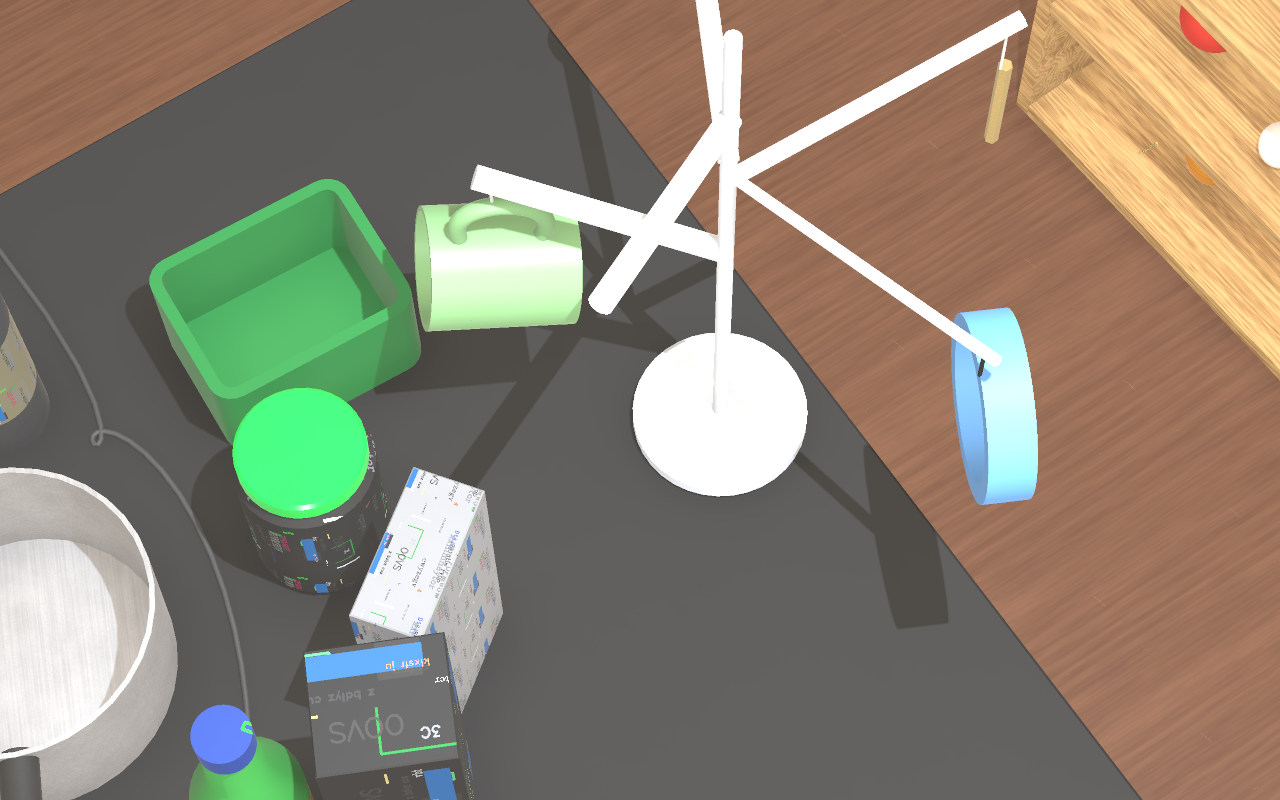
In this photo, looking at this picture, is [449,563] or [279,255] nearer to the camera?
[449,563]

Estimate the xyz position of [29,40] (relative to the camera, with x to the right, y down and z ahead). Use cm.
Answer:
(-62.4, -36.7, 292.5)

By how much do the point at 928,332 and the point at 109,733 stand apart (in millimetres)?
1362

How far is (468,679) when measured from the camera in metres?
1.615

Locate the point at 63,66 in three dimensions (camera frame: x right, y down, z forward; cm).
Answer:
(-58.7, -33.9, 291.1)

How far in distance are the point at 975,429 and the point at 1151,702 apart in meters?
1.230

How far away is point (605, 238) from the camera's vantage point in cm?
175.8

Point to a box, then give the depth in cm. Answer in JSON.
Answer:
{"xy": [435, 575], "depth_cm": 147.1}

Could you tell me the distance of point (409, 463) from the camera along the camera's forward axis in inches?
66.75

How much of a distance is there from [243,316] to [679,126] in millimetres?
1195

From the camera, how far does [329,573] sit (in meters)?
1.630

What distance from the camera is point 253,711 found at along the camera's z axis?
1.631 metres

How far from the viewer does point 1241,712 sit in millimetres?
2607

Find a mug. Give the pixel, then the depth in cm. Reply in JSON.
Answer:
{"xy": [496, 266], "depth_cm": 153.9}

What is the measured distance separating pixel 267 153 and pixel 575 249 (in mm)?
317

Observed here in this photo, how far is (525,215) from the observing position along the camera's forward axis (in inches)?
59.77

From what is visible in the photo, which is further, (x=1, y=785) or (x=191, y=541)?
(x=191, y=541)

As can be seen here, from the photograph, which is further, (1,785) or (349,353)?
(349,353)

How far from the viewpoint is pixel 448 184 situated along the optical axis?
1.775 m
